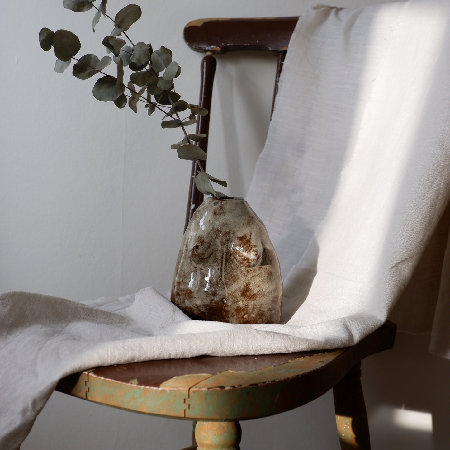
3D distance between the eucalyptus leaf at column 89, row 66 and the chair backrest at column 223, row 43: 40 cm
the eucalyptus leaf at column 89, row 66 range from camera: 86 cm
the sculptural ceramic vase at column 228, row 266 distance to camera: 84 cm
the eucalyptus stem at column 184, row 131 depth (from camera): 86 cm
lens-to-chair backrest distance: 121 cm
